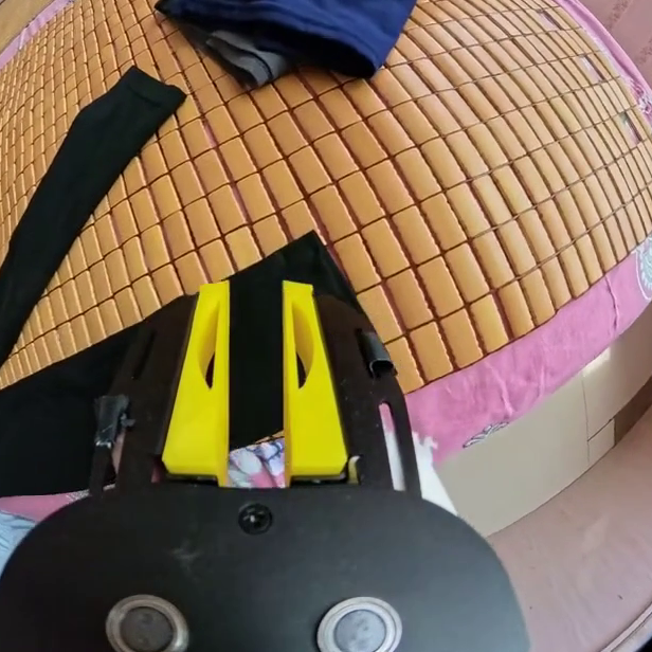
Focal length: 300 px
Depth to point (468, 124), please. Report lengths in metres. 0.173 metres.
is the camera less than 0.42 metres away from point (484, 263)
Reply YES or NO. YES.
